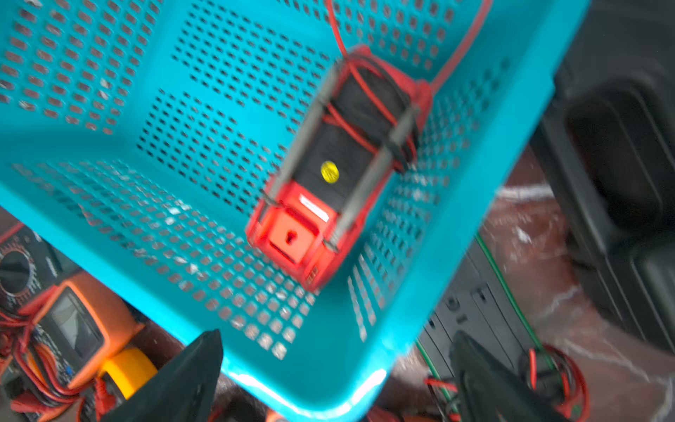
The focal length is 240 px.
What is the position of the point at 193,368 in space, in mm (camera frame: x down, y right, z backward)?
(49, -45, -78)

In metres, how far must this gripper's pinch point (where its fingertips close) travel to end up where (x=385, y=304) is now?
0.045

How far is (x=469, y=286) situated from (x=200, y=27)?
34.5 centimetres

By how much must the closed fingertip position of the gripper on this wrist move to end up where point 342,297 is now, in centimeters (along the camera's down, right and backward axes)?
(2.0, 0.9, -10.7)

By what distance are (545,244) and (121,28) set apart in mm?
433

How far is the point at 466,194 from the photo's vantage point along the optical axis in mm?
114

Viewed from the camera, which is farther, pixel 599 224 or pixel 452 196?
pixel 599 224

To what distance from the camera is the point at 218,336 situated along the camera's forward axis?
0.095 meters

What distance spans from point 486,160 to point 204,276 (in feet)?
0.620

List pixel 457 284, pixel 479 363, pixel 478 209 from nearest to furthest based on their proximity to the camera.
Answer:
pixel 479 363 → pixel 478 209 → pixel 457 284

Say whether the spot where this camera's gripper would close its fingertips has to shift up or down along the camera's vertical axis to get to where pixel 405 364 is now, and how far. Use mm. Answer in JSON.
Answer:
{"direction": "down", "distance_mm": 87}

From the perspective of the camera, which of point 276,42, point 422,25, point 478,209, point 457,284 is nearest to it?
point 478,209

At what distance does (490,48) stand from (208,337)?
19.5cm

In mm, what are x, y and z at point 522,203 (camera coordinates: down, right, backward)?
(-4, 165, -204)

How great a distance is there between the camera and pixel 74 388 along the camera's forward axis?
0.783 ft

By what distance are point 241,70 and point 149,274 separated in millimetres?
197

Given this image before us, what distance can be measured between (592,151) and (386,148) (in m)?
0.166

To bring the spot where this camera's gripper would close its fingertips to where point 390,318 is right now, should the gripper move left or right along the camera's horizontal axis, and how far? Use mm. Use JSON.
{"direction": "right", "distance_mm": 29}

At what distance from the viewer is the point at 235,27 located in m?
0.242

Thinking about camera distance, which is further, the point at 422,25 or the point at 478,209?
the point at 422,25

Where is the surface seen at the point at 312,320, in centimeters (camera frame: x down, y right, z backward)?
(8.0, -1.4, -18.0)

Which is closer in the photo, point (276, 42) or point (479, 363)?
point (479, 363)

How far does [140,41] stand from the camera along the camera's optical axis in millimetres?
245

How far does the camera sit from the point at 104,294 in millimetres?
241

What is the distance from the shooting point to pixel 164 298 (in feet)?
0.478

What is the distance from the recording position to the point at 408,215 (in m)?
0.158

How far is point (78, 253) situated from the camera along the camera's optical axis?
153 mm
